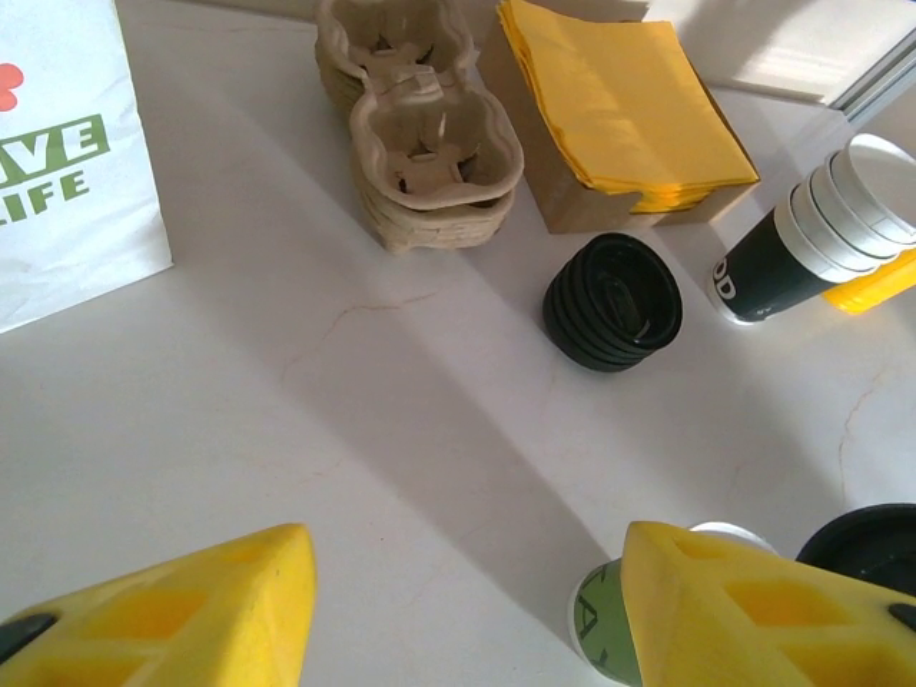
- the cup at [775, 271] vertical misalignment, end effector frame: 6.8 centimetres down
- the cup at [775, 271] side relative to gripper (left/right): right
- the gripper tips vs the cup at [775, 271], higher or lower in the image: lower
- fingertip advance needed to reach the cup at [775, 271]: 35.4 centimetres
